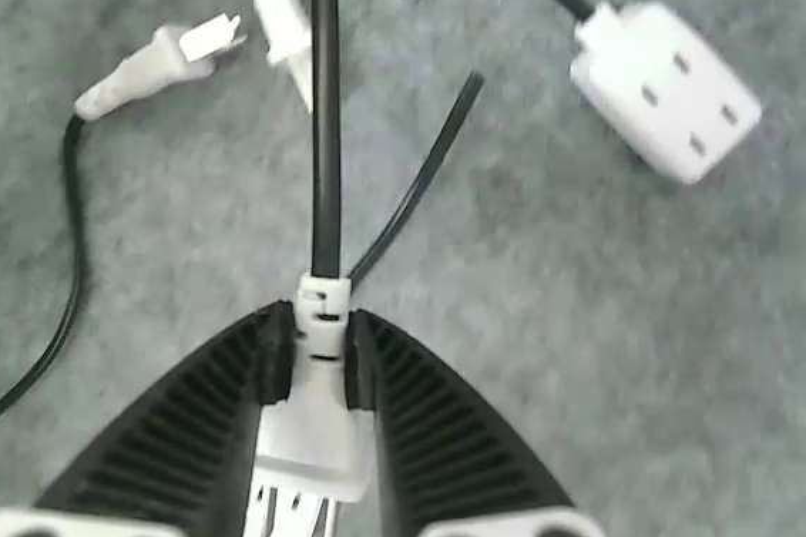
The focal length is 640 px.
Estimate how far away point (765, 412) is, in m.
0.237
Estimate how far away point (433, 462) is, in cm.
9.0
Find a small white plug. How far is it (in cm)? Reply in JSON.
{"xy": [650, 73], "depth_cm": 18.1}
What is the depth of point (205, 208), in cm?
20.4
